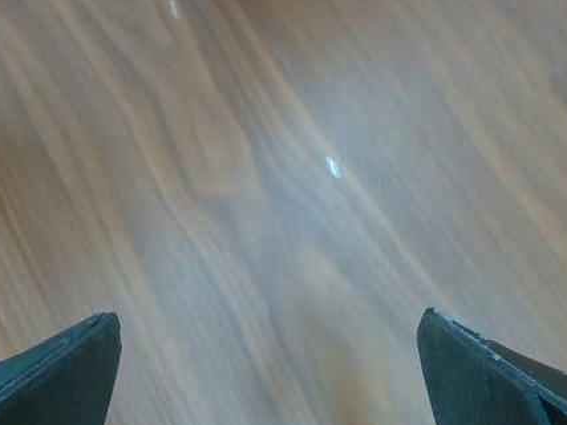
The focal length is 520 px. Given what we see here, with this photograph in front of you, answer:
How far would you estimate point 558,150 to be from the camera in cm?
29.3

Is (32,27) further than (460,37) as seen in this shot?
Yes

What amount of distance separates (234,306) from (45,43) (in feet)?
0.723

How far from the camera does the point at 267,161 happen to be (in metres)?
0.310

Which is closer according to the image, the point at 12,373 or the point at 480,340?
the point at 12,373

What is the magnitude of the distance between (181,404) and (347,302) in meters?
0.106

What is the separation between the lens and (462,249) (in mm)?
282

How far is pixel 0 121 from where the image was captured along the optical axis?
340 millimetres

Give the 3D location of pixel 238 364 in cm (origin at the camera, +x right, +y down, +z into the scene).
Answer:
(-2.5, 8.3, 27.7)

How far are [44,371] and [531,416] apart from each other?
89mm

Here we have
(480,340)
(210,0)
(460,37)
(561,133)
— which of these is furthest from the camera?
(210,0)

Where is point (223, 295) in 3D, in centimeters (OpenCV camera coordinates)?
(-3.4, 4.7, 28.9)

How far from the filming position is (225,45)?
1.103 feet

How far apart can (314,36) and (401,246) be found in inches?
5.56

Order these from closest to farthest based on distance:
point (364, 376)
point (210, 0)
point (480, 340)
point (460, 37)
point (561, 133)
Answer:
point (480, 340) → point (364, 376) → point (561, 133) → point (460, 37) → point (210, 0)

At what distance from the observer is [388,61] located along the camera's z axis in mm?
320

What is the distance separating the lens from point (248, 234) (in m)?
0.298

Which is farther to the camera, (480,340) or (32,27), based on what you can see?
(32,27)

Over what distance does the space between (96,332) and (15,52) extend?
29.6 centimetres

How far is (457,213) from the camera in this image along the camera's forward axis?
0.289 meters

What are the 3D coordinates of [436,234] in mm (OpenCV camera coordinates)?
(83, 12, 286)

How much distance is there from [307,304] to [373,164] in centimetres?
8.9

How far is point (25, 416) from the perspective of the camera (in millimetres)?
90
